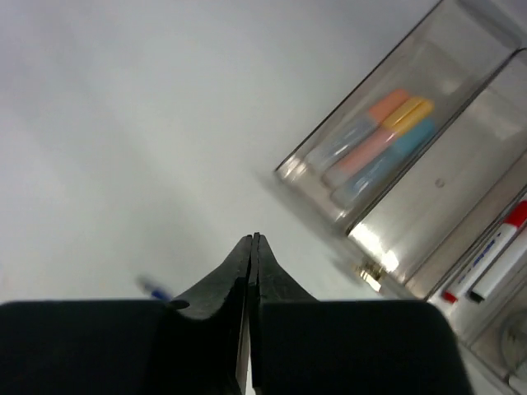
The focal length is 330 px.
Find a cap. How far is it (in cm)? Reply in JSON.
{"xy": [380, 111], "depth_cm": 31.2}
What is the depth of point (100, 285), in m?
0.332
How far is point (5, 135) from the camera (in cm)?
36.2
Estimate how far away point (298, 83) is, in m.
0.343
